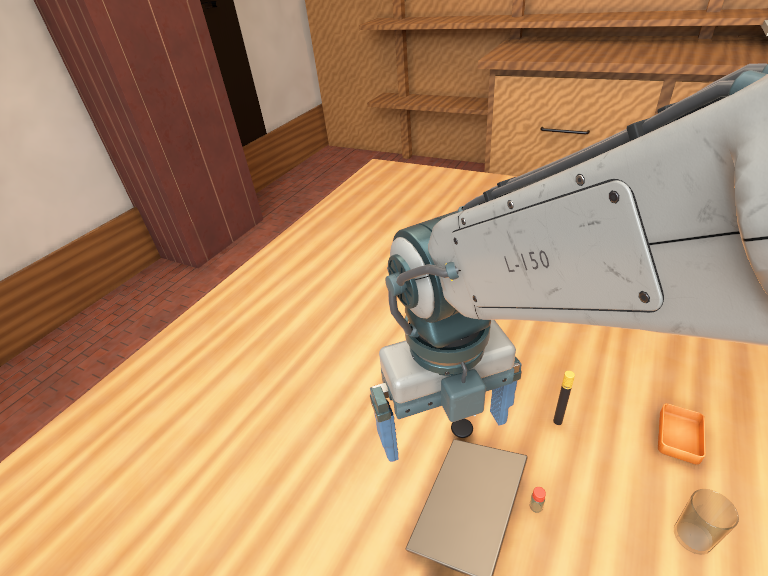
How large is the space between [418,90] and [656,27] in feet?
4.970

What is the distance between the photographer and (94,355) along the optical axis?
2125mm

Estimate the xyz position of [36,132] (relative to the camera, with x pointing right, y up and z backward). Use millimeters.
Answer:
(-1599, 716, -2063)

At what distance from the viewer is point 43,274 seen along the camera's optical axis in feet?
7.206

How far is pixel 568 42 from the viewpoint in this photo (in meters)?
2.576

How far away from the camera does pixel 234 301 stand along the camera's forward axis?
1180 mm

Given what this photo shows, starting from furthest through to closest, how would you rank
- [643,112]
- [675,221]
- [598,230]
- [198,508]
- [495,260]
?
1. [643,112]
2. [198,508]
3. [495,260]
4. [598,230]
5. [675,221]

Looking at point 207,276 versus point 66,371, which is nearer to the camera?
point 66,371

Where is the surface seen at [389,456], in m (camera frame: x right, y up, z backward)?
(0.005, -0.166, -0.442)

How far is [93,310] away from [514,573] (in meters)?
2.499

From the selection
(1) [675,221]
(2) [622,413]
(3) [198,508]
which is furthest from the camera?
(2) [622,413]

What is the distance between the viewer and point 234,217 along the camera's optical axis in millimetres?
2796

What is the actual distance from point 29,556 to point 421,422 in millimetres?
668

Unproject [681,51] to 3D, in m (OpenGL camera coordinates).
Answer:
(1.465, 1.164, -2.207)

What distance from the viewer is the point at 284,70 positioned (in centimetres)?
338.2

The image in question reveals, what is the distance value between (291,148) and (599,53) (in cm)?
226.4

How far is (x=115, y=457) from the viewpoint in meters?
0.839

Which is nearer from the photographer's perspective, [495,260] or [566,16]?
[495,260]

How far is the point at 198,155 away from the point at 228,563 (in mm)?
2256

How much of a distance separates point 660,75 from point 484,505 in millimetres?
2306

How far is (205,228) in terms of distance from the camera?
8.576ft

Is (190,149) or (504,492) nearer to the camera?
(504,492)

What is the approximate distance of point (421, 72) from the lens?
3.246m
